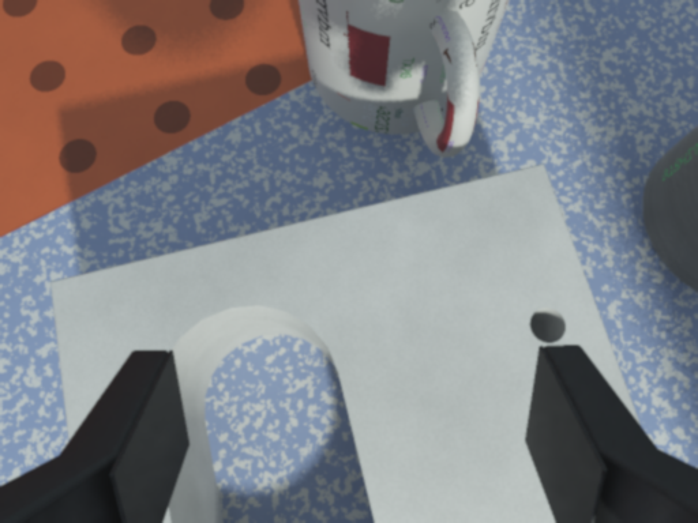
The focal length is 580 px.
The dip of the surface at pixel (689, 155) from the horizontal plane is 90°.
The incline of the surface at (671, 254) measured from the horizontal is 90°.
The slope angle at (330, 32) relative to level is 89°.
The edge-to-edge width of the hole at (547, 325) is 0.01 metres.
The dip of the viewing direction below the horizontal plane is 74°.
